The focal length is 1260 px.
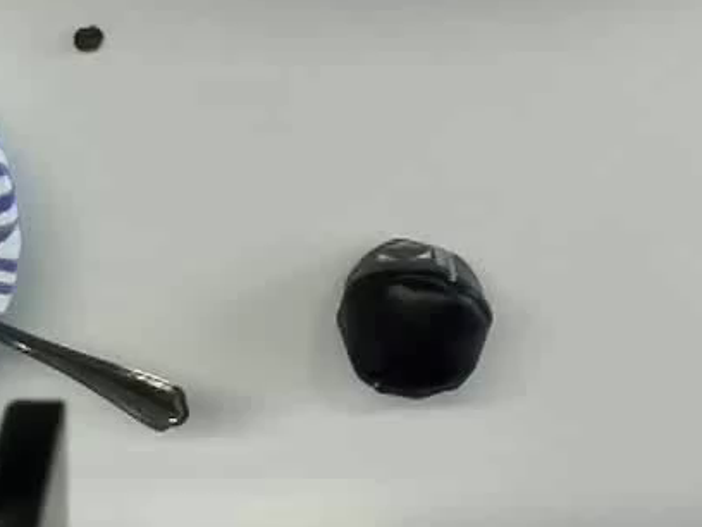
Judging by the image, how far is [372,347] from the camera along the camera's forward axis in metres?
0.488

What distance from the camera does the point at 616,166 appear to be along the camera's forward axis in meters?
0.513

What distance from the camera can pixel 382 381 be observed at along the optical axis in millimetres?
494

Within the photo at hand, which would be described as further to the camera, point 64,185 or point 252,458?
point 252,458

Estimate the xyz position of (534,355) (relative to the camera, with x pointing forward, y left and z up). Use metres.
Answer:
(0.535, -0.074, -0.038)

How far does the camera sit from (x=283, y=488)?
0.537 m

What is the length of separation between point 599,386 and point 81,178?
0.231 metres

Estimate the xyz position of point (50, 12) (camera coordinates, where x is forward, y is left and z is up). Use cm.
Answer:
(46.0, 11.1, 9.3)

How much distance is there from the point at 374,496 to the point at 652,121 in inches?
7.48

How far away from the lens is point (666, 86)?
50.5 centimetres

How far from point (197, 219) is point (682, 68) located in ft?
0.631

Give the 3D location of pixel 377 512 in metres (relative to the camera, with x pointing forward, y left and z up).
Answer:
(0.549, -0.011, -0.107)

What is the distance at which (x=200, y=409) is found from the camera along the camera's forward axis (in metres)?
0.520

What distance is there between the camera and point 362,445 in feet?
1.763

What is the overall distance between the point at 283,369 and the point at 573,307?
0.394 feet

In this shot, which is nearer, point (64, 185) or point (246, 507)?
point (64, 185)

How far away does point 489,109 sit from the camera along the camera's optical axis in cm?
49.7

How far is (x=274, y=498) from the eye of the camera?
1.766 feet

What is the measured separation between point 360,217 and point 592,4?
0.116 m

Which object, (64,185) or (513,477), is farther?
(513,477)

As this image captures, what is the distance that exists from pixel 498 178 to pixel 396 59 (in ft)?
0.206
